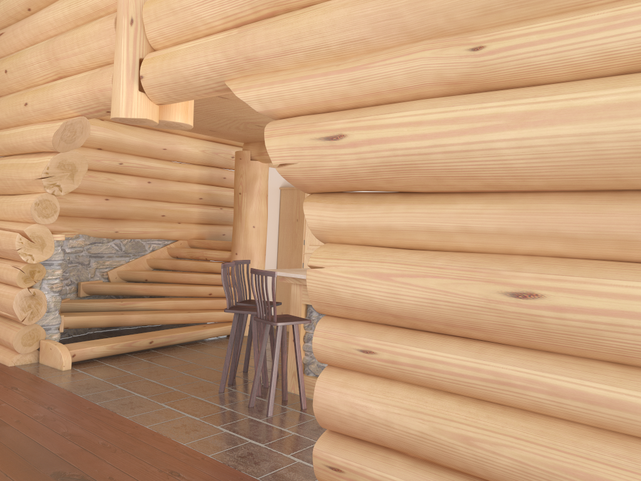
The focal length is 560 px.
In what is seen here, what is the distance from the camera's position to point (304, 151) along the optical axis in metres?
3.43

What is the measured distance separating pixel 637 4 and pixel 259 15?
8.12ft

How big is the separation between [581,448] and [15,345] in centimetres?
600

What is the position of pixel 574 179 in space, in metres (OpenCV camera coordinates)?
(1.15, -0.28, 2.51)

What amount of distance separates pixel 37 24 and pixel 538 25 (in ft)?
18.6

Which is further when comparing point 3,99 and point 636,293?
point 3,99

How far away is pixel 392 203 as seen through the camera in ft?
10.6

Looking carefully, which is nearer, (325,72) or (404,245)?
(404,245)

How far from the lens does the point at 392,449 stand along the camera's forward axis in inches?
126

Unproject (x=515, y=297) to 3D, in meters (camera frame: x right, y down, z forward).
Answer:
(0.91, 0.27, 2.59)

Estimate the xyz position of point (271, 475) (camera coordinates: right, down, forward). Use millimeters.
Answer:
(-335, 1623, 3833)

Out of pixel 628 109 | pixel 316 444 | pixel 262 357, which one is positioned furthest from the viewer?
pixel 262 357

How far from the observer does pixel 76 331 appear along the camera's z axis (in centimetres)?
808

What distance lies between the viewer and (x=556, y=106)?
8.20ft

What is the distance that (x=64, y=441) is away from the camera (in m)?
4.25

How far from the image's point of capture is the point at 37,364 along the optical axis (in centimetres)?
641

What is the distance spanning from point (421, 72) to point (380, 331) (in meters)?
1.46

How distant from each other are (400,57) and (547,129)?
995 millimetres

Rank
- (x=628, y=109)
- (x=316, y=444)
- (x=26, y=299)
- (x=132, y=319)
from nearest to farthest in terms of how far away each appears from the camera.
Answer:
(x=628, y=109) → (x=316, y=444) → (x=26, y=299) → (x=132, y=319)

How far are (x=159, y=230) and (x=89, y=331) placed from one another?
1878 millimetres

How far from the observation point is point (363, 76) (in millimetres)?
3258

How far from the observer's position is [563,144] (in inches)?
96.5

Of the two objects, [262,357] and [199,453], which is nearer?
[199,453]
